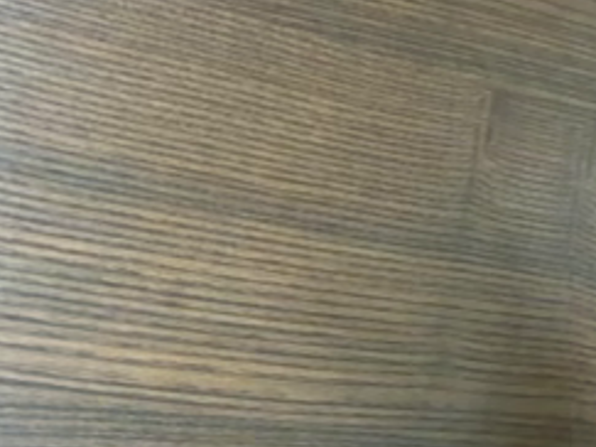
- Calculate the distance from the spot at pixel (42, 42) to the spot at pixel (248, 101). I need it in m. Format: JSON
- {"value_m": 0.049}
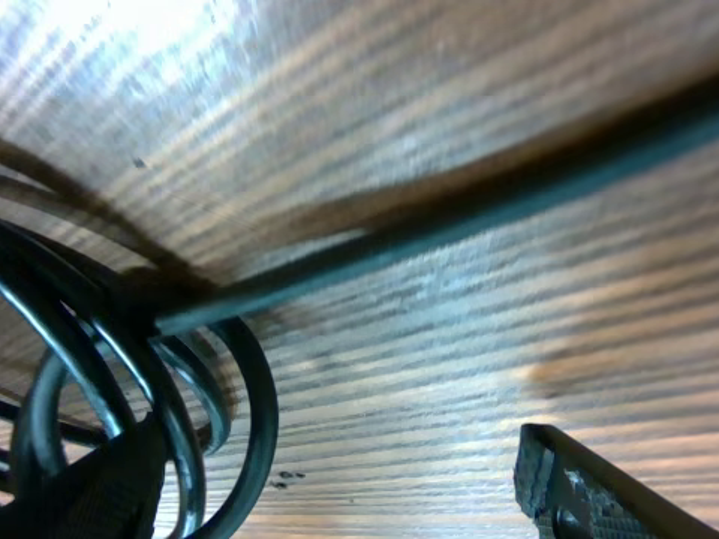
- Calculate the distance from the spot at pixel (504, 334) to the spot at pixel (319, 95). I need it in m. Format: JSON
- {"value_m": 0.052}
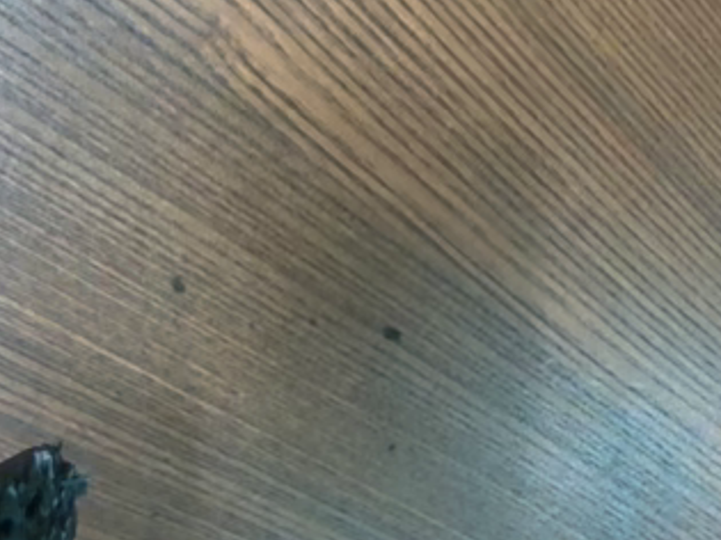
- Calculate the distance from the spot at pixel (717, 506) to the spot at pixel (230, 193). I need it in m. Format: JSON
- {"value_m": 0.161}
